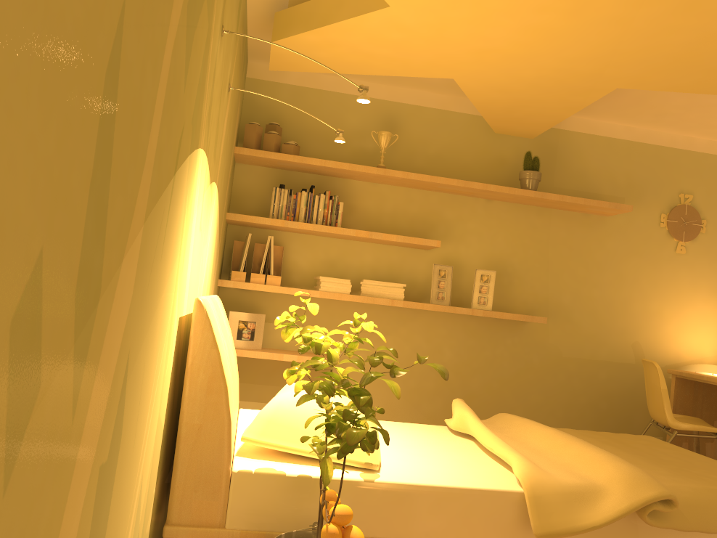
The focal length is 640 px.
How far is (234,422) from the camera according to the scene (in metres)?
2.18

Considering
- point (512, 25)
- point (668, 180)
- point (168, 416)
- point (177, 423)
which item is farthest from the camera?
point (668, 180)

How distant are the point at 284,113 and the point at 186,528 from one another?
114 inches

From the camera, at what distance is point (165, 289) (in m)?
1.55

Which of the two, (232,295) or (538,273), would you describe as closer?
(232,295)

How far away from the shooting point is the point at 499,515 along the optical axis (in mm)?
2081

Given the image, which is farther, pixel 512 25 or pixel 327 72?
pixel 327 72

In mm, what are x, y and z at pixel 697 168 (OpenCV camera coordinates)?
(2460, -726, 4679)

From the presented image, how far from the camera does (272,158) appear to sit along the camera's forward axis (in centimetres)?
388

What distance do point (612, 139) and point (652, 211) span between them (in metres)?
0.59

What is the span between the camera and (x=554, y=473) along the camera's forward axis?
2237mm

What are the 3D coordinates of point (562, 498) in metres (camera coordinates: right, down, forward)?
(0.65, 0.73, 2.06)

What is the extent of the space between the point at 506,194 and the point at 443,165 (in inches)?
19.1

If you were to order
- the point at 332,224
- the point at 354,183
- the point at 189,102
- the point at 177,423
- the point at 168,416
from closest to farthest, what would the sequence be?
the point at 189,102 < the point at 168,416 < the point at 177,423 < the point at 332,224 < the point at 354,183

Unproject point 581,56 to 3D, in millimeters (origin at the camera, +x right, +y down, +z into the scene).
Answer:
(1010, -963, 2920)

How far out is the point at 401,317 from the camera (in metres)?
4.29

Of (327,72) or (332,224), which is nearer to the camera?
(327,72)

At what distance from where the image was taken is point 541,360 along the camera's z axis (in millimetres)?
4435

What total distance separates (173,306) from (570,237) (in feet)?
11.2

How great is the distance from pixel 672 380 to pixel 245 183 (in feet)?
10.5

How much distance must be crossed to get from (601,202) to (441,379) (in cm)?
157

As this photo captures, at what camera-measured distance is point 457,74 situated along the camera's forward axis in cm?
331

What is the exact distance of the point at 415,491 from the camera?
6.69ft
